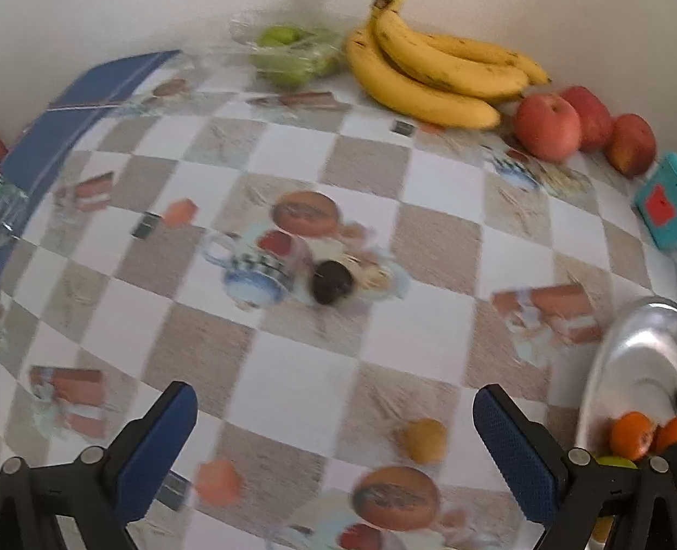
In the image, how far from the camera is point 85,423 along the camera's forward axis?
16.7cm

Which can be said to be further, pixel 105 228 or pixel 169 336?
pixel 105 228

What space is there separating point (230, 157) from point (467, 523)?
0.33 m

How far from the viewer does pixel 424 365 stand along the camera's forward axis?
19.3 centimetres

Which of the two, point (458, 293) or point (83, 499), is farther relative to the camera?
point (458, 293)

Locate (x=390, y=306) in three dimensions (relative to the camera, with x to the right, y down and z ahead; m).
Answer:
(0.033, 0.020, 0.210)

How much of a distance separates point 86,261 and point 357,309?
0.23 m

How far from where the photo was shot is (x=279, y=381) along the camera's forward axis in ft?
0.62

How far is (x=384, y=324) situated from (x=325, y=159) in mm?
145

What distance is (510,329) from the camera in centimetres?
20.1

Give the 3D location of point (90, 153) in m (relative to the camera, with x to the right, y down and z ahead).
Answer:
(-0.278, -0.141, 0.281)

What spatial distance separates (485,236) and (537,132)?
131mm

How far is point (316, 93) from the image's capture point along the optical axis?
319mm

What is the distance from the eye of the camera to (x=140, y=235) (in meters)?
0.24

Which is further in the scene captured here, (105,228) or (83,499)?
(105,228)

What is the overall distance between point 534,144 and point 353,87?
0.20 metres

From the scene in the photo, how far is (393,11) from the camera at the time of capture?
258 mm

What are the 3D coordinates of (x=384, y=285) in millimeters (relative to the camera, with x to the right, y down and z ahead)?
(30, 7, 217)

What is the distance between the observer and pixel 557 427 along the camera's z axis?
16.9cm

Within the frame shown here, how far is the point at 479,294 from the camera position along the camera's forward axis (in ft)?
0.70

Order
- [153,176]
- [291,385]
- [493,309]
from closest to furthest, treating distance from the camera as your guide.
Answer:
[291,385] < [493,309] < [153,176]

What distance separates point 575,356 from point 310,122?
0.30 meters

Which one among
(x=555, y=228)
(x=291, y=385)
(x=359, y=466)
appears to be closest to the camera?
(x=359, y=466)
